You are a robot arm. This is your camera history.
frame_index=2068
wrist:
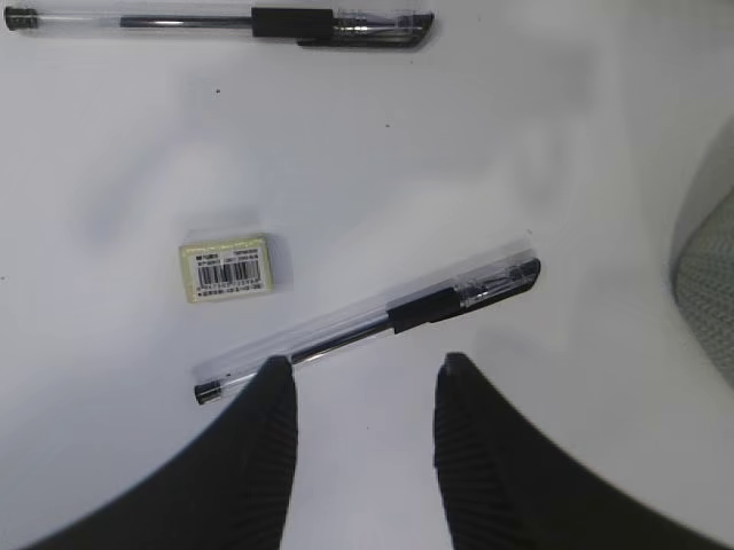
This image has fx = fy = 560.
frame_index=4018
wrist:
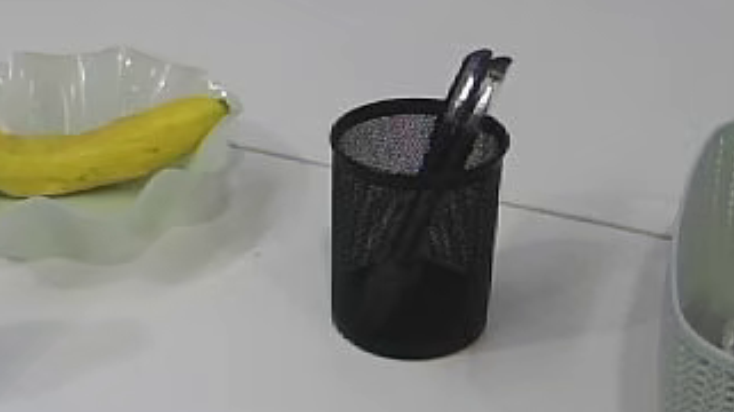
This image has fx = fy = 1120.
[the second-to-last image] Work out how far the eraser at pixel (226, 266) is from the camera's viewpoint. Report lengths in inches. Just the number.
8.3

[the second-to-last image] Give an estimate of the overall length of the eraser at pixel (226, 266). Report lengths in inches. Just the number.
1.3

